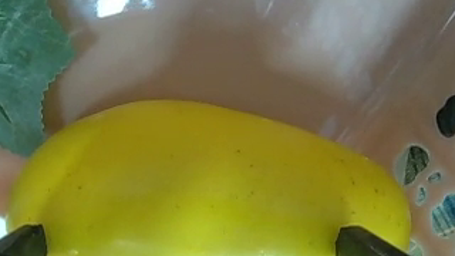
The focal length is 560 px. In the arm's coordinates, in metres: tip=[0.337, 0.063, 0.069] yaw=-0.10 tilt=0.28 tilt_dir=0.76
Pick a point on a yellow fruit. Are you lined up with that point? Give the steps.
Yellow fruit: pixel (206, 212)
Going straight down, the gripper lands at: (190, 222)
Error right in the image ≈ 0.003 m
Error up in the image ≈ 0.005 m
Image right, in the arm's axes = (cos(yaw), sin(yaw)) = (cos(-0.10), sin(-0.10)) = (0.995, -0.100)
Image up, in the arm's axes = (-sin(yaw), cos(yaw)) = (0.100, 0.995)
Move = error right × image right + error up × image up = 0.003 × (0.995, -0.100) + 0.005 × (0.100, 0.995) = (0.003, 0.005) m
Target = tip + move = (0.337, 0.063) + (0.003, 0.005) = (0.340, 0.068) m
Distance to move = √(0.003² + 0.005²) = 0.006 m
Lined up (within 0.02 m)? 0.006 < 0.02, so yes
